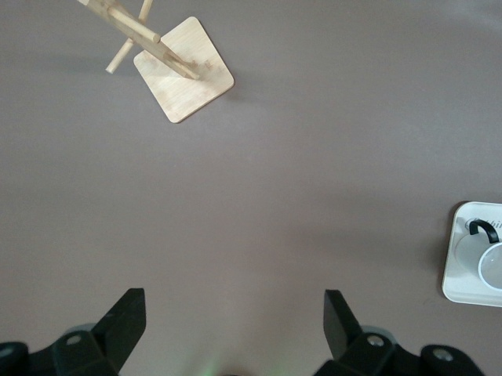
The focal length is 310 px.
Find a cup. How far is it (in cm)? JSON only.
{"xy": [478, 252], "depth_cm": 56.9}
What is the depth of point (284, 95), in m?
0.627
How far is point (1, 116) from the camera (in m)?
0.683
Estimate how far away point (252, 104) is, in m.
0.635
